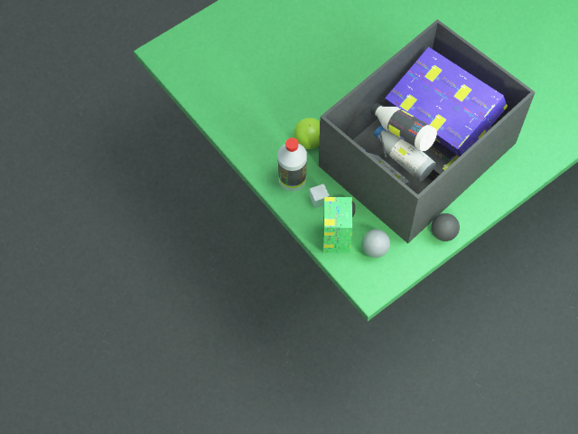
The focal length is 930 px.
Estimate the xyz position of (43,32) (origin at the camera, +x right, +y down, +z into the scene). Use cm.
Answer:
(-87.5, -65.9, 333.5)

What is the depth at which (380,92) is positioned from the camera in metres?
2.277

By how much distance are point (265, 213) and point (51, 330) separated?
2.450 feet

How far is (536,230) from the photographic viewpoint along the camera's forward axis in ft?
9.657

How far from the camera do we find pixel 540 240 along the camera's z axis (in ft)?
9.603

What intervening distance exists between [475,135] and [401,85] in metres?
0.221

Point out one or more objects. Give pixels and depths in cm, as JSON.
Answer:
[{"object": "bottle", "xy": [292, 165], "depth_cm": 218.4}]

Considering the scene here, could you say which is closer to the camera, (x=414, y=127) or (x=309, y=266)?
(x=414, y=127)

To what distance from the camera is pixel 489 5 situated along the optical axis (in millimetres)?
2550

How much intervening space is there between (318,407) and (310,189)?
75.5 centimetres

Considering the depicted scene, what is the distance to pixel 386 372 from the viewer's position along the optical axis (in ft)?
8.966

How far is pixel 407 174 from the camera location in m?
2.302

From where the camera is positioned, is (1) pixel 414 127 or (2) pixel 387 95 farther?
(2) pixel 387 95

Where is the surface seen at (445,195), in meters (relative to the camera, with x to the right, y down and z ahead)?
(0.365, -0.049, 2.176)

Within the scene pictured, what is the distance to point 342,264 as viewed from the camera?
2193 mm

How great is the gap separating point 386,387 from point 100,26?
164.1cm

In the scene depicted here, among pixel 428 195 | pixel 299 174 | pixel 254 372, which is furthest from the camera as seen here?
pixel 254 372

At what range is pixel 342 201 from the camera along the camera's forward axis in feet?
6.964
